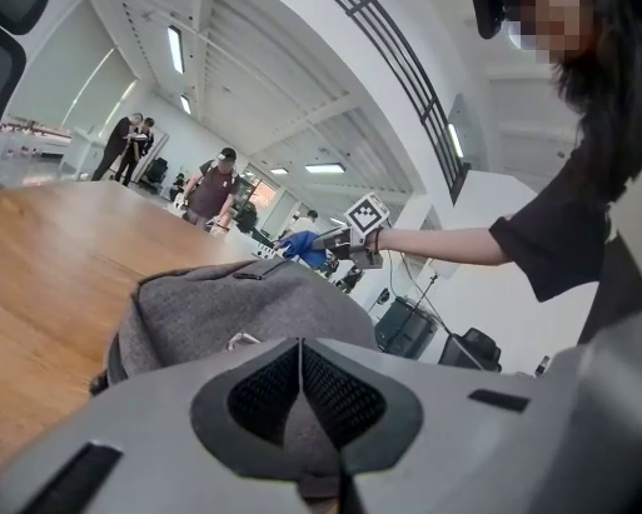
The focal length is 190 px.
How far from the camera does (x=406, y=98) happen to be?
165.0 centimetres

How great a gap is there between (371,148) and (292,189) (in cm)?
241.1

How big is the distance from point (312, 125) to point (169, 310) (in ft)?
9.95

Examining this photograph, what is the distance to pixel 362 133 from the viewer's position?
2213 millimetres

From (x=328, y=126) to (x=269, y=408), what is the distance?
3054mm

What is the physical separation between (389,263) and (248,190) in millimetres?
3550

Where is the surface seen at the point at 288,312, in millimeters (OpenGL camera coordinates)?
(-37, -64, -212)

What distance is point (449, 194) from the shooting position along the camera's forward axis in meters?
2.83

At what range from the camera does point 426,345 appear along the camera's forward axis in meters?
2.04

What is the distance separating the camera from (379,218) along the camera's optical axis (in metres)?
0.38

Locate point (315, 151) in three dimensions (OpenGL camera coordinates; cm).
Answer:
(-6.0, 199.2, -327.2)

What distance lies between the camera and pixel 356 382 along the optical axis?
6.8cm

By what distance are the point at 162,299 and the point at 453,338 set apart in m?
2.00

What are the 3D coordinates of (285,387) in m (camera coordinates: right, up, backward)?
(-0.017, -0.070, -0.089)

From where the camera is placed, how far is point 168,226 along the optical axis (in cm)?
48.8

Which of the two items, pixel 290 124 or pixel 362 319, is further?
pixel 290 124

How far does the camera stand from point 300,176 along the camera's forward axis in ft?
14.74

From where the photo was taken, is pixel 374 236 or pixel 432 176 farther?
pixel 432 176

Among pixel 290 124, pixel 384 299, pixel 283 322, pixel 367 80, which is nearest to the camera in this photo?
pixel 283 322

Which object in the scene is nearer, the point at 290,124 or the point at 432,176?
the point at 432,176

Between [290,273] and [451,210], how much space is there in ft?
11.99

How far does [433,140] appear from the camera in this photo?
90.64 inches

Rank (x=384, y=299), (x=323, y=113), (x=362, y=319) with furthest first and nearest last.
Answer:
(x=384, y=299) → (x=323, y=113) → (x=362, y=319)
